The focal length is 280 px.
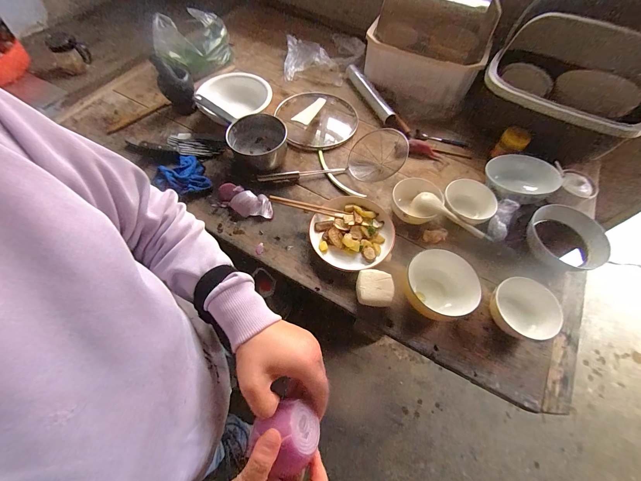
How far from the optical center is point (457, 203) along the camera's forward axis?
808 mm

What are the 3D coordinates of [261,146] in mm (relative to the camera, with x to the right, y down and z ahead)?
(-178, -282, 850)

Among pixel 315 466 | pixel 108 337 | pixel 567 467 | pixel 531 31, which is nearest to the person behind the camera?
pixel 108 337

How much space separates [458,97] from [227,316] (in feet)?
3.288

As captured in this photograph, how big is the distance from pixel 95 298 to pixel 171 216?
0.158m

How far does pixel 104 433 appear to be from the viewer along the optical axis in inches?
7.37

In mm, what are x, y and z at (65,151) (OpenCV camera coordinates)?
(-209, -73, 231)

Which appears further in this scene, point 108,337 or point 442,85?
point 442,85

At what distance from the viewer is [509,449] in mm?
1154

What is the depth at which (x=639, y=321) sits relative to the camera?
58.80 inches

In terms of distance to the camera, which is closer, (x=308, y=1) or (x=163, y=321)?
(x=163, y=321)

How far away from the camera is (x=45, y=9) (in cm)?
120.0

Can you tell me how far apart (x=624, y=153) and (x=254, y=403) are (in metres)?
1.712

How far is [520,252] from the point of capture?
72.7 centimetres

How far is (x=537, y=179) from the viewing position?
804mm

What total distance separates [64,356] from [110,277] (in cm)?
5.4

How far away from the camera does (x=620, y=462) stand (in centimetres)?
116.3

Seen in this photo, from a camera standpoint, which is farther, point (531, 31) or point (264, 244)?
point (531, 31)

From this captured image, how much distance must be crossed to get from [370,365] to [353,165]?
3.038 ft

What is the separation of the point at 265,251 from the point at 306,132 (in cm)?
47.1

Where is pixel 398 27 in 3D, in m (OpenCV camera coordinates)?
(0.284, -0.772, 1.023)

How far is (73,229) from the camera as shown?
19.2 centimetres

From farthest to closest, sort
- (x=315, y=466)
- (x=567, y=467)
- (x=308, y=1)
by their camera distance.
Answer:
(x=308, y=1)
(x=567, y=467)
(x=315, y=466)
